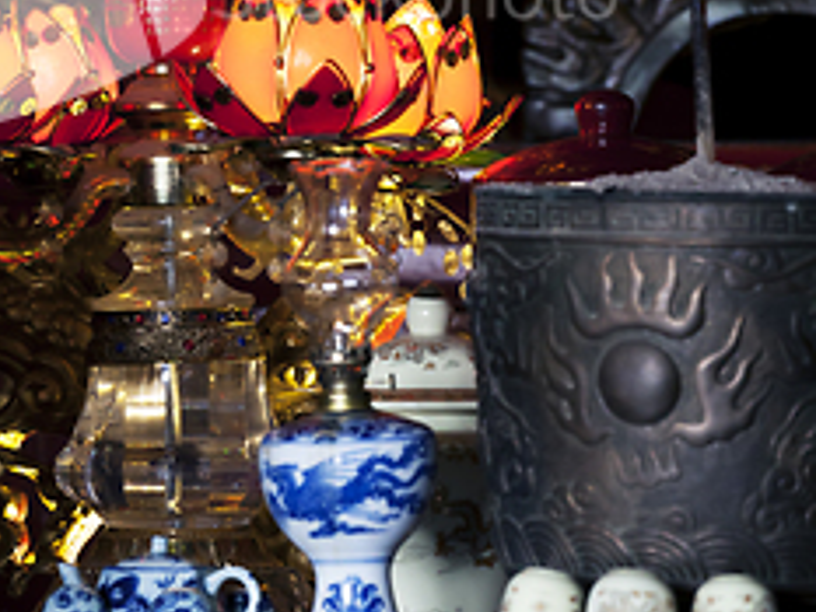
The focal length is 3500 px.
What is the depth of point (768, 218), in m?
1.381
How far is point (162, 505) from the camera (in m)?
1.538
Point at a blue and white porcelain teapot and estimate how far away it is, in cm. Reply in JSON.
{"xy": [152, 603], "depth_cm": 140.0}
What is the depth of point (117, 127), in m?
1.708
